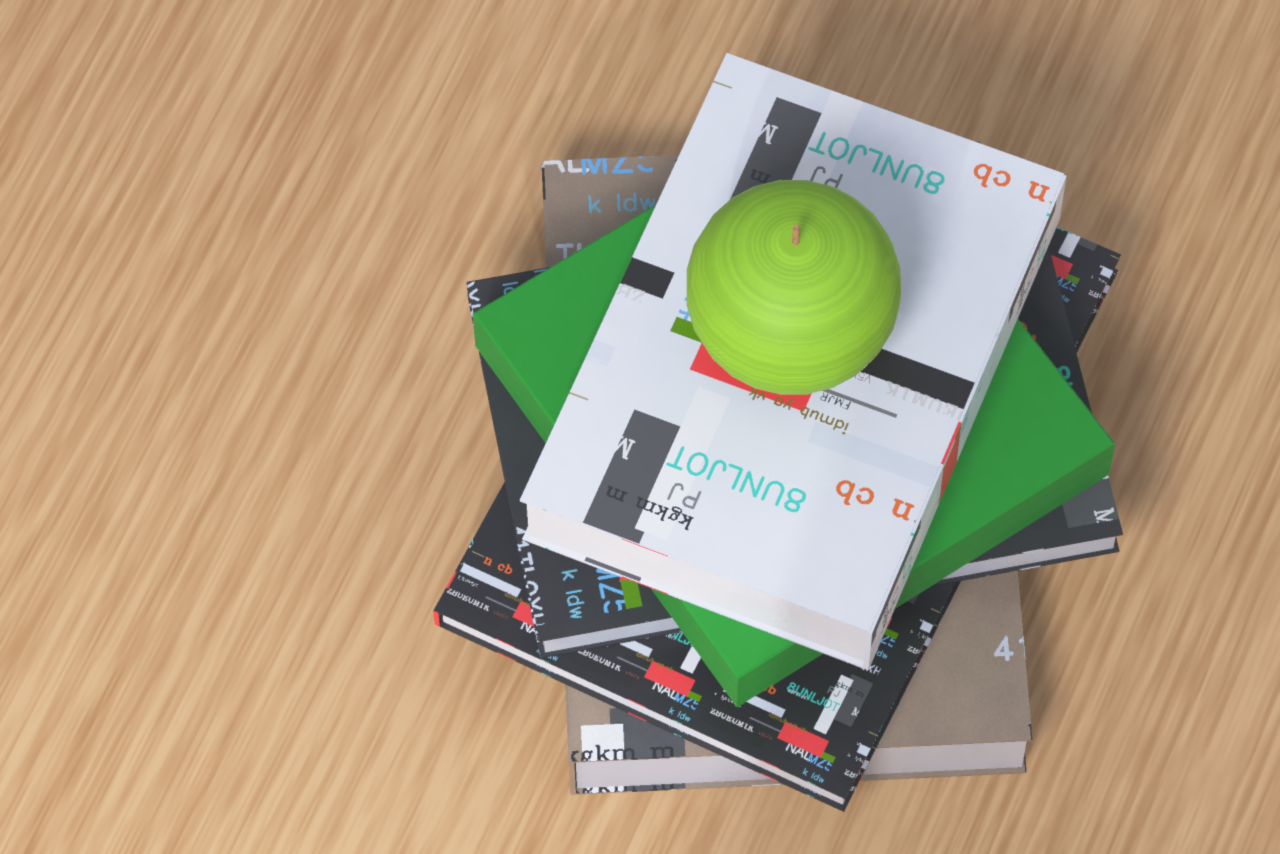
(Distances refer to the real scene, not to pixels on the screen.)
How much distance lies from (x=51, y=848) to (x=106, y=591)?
0.324ft

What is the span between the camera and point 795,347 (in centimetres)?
162.8

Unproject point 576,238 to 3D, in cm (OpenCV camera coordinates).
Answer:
(-2.3, -6.8, 180.4)

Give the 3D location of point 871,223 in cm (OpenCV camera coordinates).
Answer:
(7.7, -6.7, 164.3)

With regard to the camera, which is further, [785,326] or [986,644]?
[986,644]

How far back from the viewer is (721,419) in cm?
167.4

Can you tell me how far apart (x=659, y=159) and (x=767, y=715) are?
0.745 ft

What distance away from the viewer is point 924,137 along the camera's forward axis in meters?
1.718

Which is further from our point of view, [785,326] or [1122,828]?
[1122,828]

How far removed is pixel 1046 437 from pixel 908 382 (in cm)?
5.9

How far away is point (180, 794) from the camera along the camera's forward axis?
174.9cm

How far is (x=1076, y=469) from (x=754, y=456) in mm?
117

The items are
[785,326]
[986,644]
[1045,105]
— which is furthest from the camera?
[1045,105]

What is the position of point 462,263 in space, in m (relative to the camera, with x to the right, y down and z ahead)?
(-0.066, -0.060, 1.836)

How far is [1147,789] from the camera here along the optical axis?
5.733 feet

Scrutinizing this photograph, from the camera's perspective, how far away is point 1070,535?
5.647 feet

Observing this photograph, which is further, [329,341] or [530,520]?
[329,341]

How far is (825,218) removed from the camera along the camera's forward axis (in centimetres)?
163.3

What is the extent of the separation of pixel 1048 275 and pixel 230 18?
1.107ft

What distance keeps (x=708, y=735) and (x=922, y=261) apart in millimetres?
179

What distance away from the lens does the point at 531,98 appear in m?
1.865

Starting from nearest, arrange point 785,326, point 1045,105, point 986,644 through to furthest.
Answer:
point 785,326 → point 986,644 → point 1045,105

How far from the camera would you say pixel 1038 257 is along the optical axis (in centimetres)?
172.0
